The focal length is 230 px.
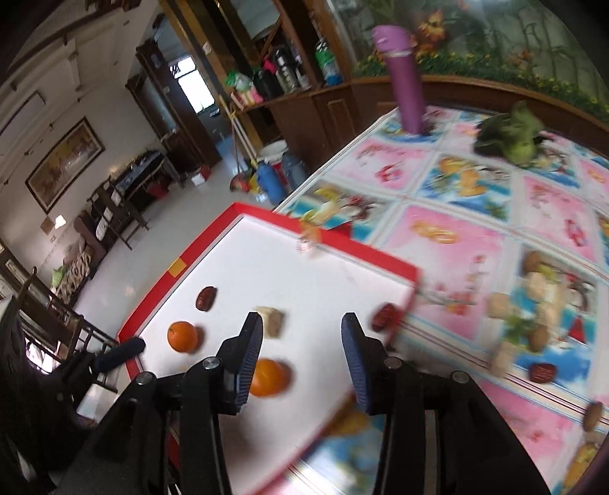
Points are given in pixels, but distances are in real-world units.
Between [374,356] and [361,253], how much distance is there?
0.140 m

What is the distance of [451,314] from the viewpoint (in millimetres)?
161

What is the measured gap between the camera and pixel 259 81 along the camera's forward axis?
122.8 centimetres

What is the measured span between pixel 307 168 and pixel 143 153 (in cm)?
387.6

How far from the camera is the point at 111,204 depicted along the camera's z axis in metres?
2.265

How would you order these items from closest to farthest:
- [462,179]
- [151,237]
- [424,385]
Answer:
[424,385] → [462,179] → [151,237]

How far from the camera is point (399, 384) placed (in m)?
0.063

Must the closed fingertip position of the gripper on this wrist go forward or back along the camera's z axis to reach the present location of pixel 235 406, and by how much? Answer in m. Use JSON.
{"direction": "back", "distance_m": 0.069}

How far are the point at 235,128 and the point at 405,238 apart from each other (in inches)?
79.16

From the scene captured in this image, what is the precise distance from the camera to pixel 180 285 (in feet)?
0.946

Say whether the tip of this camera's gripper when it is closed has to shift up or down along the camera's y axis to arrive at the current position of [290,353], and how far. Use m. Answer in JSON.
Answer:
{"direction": "down", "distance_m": 0.044}

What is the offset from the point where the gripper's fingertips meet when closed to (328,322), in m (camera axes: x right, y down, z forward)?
(0.022, 0.019, 0.065)

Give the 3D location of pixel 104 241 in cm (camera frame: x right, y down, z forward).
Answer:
(-324.5, -27.1, 282.4)

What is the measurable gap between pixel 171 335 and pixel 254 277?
11.0 cm

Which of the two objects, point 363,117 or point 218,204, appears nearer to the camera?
point 363,117

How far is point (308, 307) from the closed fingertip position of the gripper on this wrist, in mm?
82

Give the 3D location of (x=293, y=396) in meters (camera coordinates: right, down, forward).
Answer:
(-0.007, 0.109, 0.161)

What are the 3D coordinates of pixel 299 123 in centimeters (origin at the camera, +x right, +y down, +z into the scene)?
(-1.5, -88.3, 136.2)

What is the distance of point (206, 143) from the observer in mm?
3054

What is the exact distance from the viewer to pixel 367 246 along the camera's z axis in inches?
7.88

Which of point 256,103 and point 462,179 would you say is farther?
point 256,103

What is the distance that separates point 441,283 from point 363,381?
0.154 m

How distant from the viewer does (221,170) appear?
9.517 feet

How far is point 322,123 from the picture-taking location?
1271 mm

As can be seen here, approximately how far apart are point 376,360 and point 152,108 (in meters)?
4.968

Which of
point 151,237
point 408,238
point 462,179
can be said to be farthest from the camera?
point 151,237
